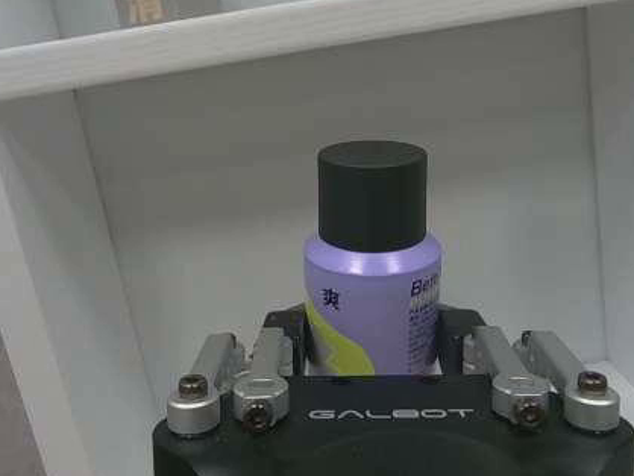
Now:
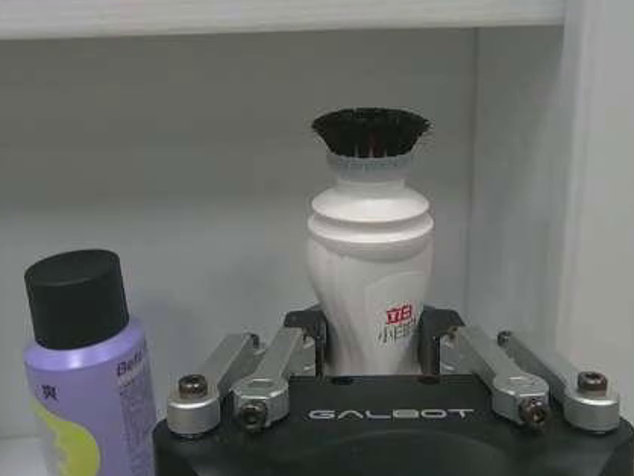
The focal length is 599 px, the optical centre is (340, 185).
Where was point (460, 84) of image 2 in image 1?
[572, 66]
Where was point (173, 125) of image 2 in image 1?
[323, 132]
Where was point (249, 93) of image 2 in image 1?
[387, 96]
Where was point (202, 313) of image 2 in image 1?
hidden
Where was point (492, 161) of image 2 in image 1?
[615, 130]
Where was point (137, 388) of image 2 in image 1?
hidden
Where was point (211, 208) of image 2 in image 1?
hidden
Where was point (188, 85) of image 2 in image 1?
[334, 95]
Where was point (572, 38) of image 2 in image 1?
out of view
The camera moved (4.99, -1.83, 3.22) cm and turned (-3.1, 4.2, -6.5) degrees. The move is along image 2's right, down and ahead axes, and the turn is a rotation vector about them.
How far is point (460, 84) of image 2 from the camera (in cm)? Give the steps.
Same point in image 1: (572, 66)
Lens distortion: small
Without the rotation = (572, 66) rotated by (3.1, -4.2, 6.5) degrees = (539, 60)
Disparity in x = 539 - 460 = 79 px
Pixels from centre = 539 - 340 = 199 px
Depth = (focal length * move right - pixels from centre * move ahead) / disparity = (599 * 4.99 - 199 * 3.22) / 79 = (2989.01 - 640.78) / 79 = 2348.23 / 79 = 29.7 cm
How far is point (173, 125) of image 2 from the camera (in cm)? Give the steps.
Same point in image 1: (323, 132)
Lens distortion: small
Without the rotation = (323, 132) rotated by (3.1, -4.2, 6.5) degrees = (287, 95)
Disparity in x = 287 - 173 = 114 px
Pixels from centre = 287 - 340 = -53 px
Depth = (focal length * move right - pixels from centre * move ahead) / disparity = (599 * 4.99 - (-53) * 3.22) / 114 = (2989.01 - (-170.66)) / 114 = 3159.67 / 114 = 27.7 cm
